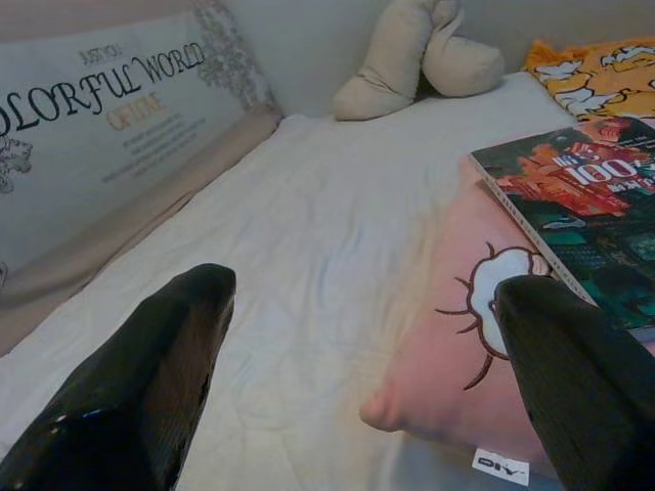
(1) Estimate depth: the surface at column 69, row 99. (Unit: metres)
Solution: It's 0.779 m away.
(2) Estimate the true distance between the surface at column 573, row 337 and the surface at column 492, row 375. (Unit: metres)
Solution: 0.183 m or so.
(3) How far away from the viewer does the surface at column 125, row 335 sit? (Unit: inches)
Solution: Roughly 2.7 in.
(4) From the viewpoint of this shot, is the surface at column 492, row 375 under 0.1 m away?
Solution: No.
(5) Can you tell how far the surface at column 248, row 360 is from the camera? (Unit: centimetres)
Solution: Somewhere near 44.1 cm.
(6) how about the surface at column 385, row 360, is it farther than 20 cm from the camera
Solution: Yes.
